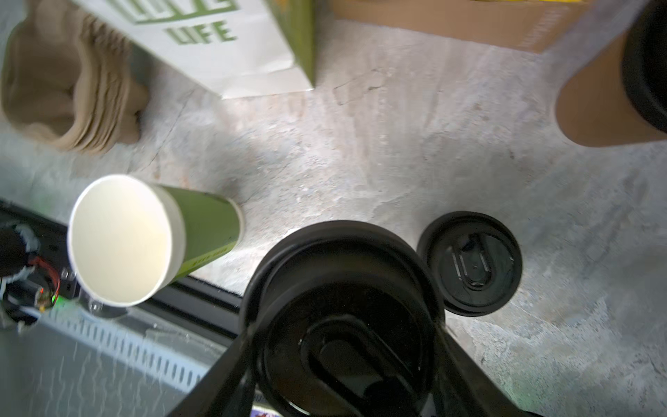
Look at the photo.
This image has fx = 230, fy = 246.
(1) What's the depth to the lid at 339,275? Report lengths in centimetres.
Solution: Depth: 8.0 cm.
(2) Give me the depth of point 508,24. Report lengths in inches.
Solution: 7.6 in or so.
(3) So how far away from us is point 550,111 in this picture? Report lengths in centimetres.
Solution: Looks like 21.7 cm.
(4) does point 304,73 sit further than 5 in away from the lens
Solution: Yes
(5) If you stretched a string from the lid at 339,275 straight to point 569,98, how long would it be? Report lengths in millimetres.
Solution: Close to 237 mm.
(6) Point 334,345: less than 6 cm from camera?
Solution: No
